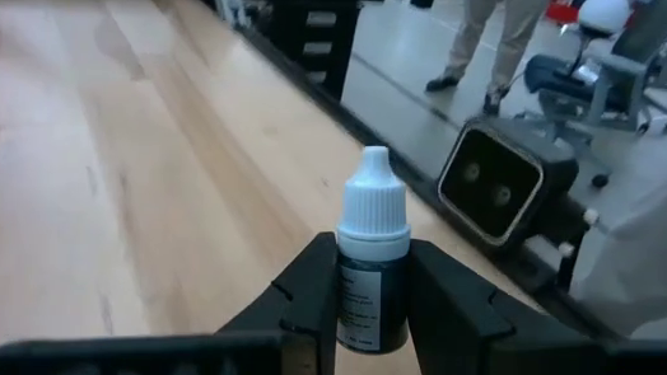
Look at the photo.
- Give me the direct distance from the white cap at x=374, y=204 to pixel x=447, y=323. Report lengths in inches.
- around 1.1 inches
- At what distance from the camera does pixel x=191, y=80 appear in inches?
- around 11.1 inches
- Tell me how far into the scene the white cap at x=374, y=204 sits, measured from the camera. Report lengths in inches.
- around 3.6 inches
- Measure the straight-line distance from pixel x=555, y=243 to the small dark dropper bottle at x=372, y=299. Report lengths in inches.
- around 4.5 inches
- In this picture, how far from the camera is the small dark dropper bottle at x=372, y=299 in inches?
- around 3.6 inches
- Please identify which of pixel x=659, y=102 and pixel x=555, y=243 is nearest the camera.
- pixel x=555, y=243
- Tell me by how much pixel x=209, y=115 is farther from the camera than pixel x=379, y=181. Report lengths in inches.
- around 6.2 inches
